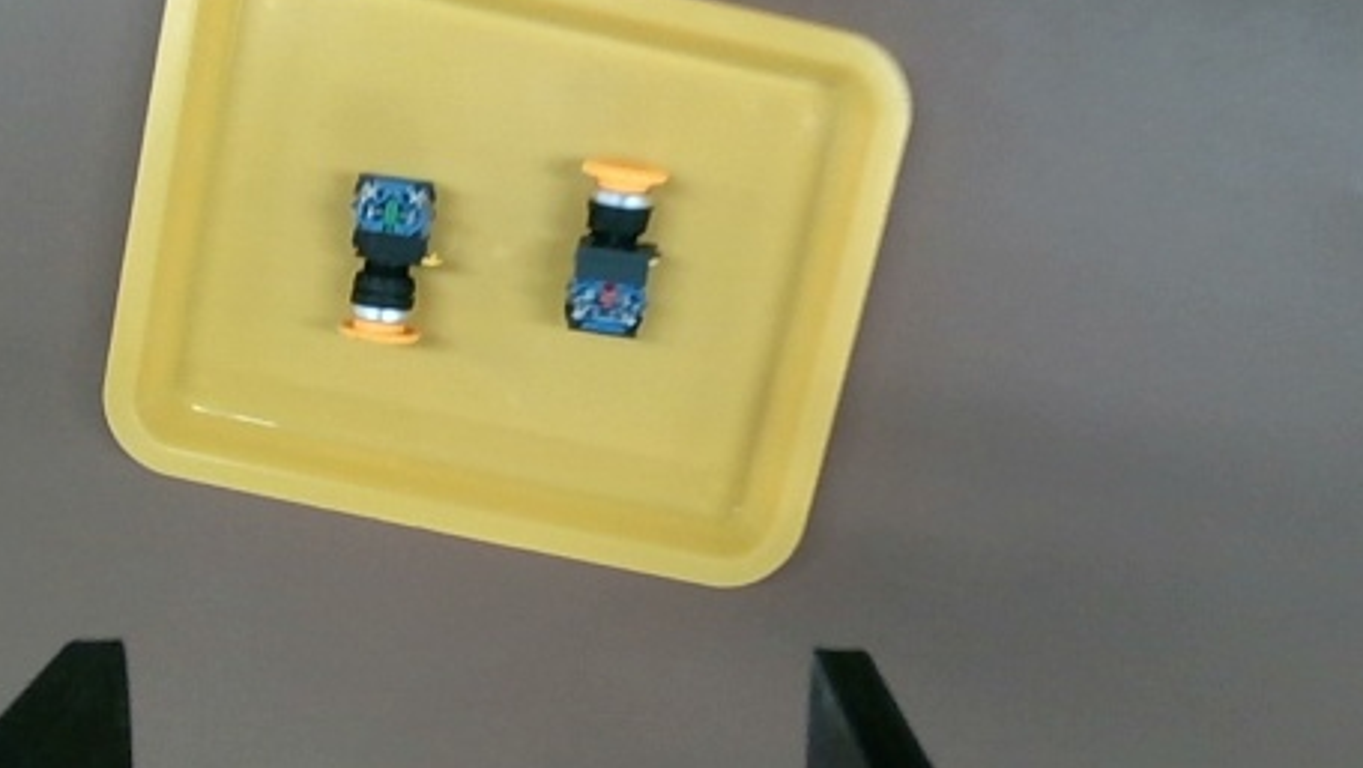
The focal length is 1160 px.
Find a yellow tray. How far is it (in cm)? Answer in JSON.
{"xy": [333, 52], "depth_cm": 53.7}
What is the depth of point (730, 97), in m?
0.541
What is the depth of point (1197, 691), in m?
0.584
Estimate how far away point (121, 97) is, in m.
0.540
